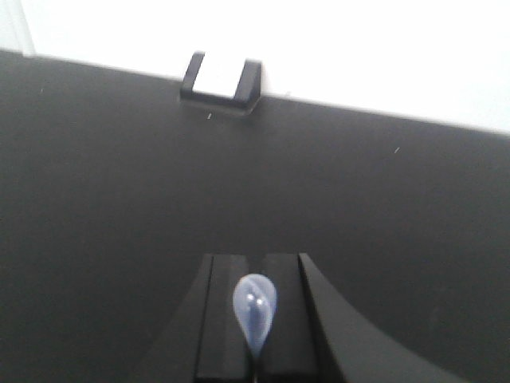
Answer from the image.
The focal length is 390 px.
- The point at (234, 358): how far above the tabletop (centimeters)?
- 29.1 centimetres
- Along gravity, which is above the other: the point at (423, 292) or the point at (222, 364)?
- the point at (222, 364)
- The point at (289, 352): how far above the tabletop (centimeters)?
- 28.8 centimetres
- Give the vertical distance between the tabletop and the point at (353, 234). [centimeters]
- 0.0 centimetres
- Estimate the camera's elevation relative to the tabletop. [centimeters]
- 37.0 centimetres
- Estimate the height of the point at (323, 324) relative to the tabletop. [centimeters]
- 29.4 centimetres
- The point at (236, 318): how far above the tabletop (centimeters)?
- 28.8 centimetres
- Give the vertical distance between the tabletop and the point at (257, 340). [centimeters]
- 28.7 centimetres
